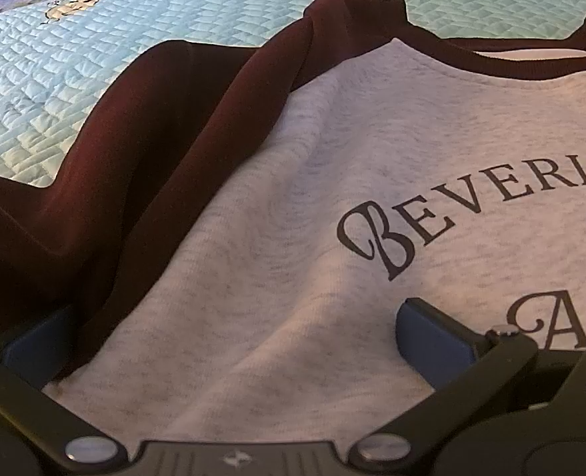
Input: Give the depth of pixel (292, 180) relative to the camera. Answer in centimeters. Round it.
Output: Relative to the camera, pixel (292, 180) sits at a depth of 17 cm.
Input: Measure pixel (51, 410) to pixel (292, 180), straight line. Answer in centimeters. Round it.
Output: Going straight from pixel (51, 410) to pixel (292, 180) covers 12 cm.
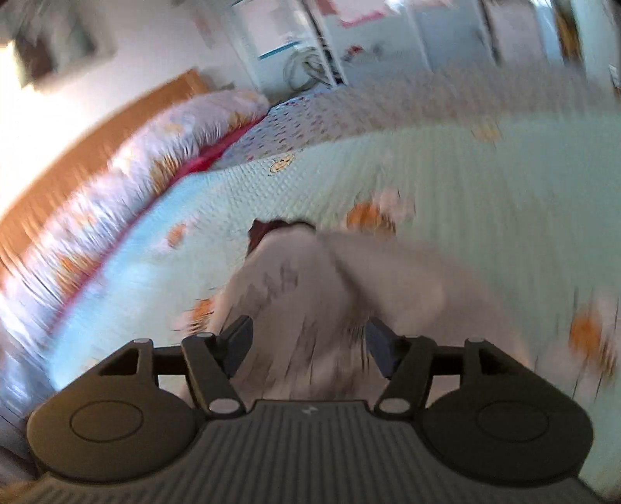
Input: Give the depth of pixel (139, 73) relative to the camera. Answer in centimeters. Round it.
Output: Relative to the camera, pixel (139, 73) sits at a depth of 131 cm.
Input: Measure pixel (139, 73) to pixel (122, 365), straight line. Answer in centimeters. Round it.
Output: Going straight from pixel (139, 73) to pixel (122, 365) covers 199 cm.
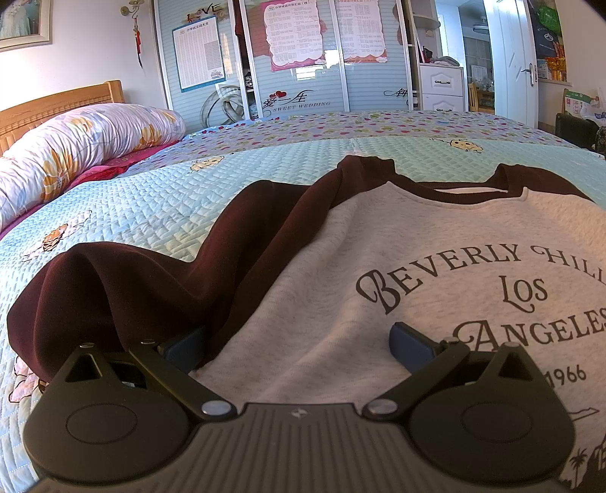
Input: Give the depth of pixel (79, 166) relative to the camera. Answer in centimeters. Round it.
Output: Relative to the camera, pixel (79, 166) sits at a depth of 70 cm.
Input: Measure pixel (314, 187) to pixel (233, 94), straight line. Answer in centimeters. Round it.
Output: Going straight from pixel (314, 187) to pixel (233, 94) covers 222 cm.
